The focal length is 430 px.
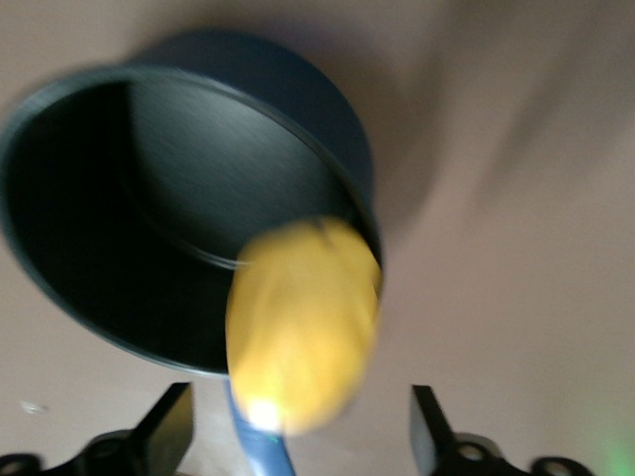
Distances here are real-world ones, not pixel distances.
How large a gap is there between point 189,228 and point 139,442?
17.4 cm

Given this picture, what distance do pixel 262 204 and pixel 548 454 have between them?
0.367 m

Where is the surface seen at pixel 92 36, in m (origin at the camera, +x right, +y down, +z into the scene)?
(-0.116, -0.104, 0.223)

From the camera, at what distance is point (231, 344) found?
182 millimetres

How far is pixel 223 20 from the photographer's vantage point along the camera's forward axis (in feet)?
0.682

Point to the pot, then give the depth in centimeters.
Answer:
(123, 231), 25.9 centimeters

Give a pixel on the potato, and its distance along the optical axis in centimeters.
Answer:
(303, 325), 16.9 centimeters

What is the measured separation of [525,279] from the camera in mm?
276

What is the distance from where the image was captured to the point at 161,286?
0.263m

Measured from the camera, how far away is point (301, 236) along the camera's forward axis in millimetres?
187

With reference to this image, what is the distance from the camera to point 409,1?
0.191 meters

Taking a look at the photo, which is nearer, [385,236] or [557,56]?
[557,56]

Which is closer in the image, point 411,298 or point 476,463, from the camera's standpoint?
point 476,463

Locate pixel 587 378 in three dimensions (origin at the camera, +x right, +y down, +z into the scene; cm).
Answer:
(21.4, 11.2, 32.4)

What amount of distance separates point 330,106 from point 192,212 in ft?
0.405

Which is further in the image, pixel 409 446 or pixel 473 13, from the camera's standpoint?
pixel 409 446

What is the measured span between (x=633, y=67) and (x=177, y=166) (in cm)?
23.8

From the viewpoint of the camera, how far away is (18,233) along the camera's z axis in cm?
19.5

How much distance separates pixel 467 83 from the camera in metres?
0.208
